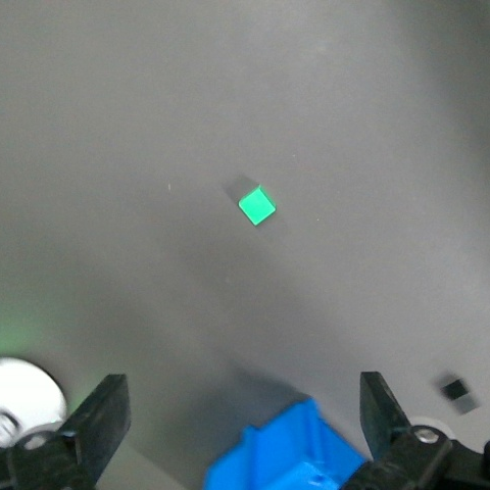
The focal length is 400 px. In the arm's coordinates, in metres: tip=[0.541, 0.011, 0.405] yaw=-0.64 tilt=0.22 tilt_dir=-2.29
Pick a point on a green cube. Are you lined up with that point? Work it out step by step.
Green cube: pixel (257, 204)
Where the gripper would land: (266, 210)
Offset right in the image: about -0.012 m
Offset up in the image: about 0.008 m
Image right, in the arm's axes = (cos(yaw), sin(yaw)) = (cos(-0.64), sin(-0.64)) = (0.802, -0.597)
Image up, in the arm's axes = (-sin(yaw), cos(yaw)) = (0.597, 0.802)
Move = offset right * image right + offset up * image up = -0.012 * (0.802, -0.597) + 0.008 * (0.597, 0.802) = (-0.005, 0.014) m
New position = tip + move = (0.541, 0.011) + (-0.005, 0.014) = (0.536, 0.025) m
Length of the move = sqrt((-0.005)^2 + 0.014^2) = 0.015 m
Lined up (within 0.02 m)? 0.015 < 0.02, so yes
